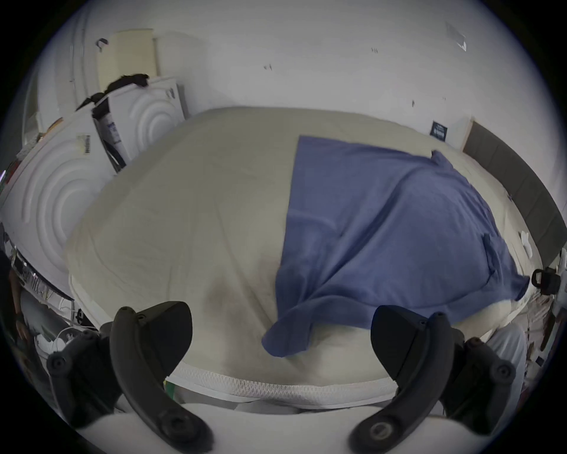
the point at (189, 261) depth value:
19.6cm
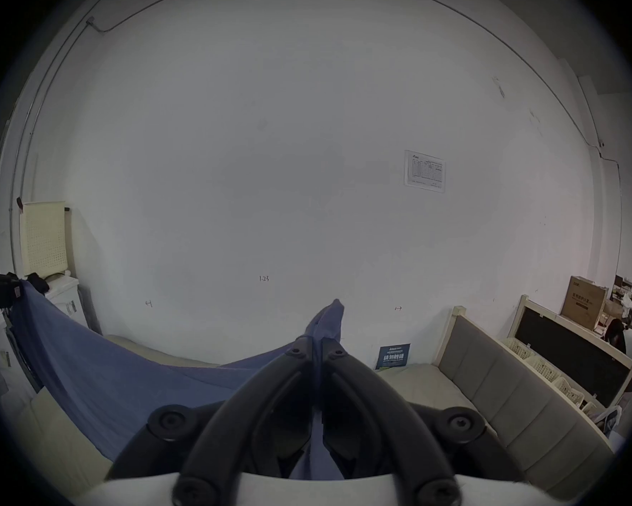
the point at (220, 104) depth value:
65.9cm
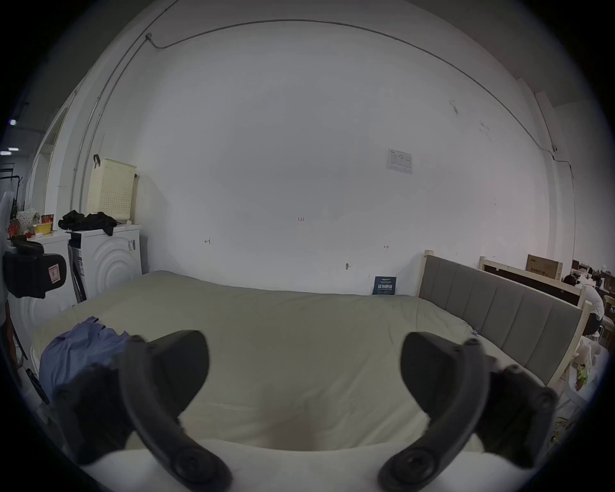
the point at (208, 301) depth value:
81.9cm
